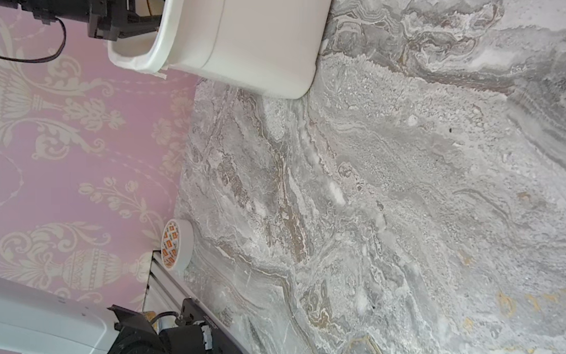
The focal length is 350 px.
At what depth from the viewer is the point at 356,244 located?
13.71 inches

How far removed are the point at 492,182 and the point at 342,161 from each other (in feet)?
0.550

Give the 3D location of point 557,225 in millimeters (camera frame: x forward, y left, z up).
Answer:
(203, -186, -30)

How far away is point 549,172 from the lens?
8.32 inches

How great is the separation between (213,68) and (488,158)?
278 millimetres

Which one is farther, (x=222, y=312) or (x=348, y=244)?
(x=222, y=312)

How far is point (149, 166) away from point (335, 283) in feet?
1.831

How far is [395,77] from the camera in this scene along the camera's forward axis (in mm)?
335

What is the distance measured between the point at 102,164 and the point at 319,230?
53.1 cm

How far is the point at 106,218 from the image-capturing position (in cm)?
77.5

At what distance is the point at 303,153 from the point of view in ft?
1.444

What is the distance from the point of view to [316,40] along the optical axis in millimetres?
427

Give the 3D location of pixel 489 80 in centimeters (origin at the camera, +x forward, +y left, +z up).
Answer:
(25.6, -16.6, 7.3)

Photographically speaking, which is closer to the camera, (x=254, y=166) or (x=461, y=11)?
(x=461, y=11)

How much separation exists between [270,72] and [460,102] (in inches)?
8.46

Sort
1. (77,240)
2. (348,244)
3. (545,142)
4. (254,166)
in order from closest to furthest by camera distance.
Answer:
(545,142) → (348,244) → (254,166) → (77,240)

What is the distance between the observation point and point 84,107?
0.725 meters

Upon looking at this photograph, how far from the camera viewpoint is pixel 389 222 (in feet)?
1.040

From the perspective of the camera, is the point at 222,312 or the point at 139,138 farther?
the point at 139,138

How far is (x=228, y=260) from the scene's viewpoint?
558mm

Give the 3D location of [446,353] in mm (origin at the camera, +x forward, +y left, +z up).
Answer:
(254, -132, -133)

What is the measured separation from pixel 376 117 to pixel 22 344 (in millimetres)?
443

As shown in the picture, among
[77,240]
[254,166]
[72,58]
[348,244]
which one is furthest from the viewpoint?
[77,240]
